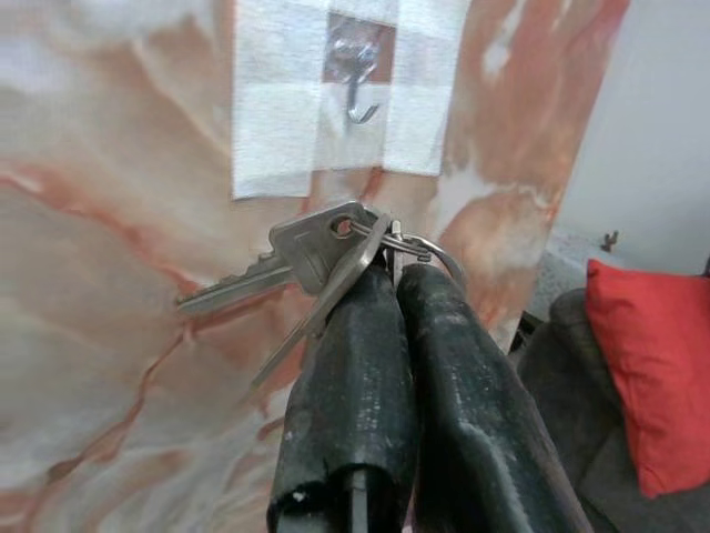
Operator: i need the depth for the surface at (693, 347)
Reply in plain English.
Robot: The camera is separated from the surface at (693, 347) by 765 millimetres.
Operator: What distance separates the surface at (514, 214) from the camera? Reply in plain English.
Robot: The estimated depth of the surface at (514, 214) from the camera is 257 millimetres.
Operator: distance from camera to the surface at (575, 434)? Reply in plain English.
Robot: The distance from the camera to the surface at (575, 434) comes out to 862 millimetres.
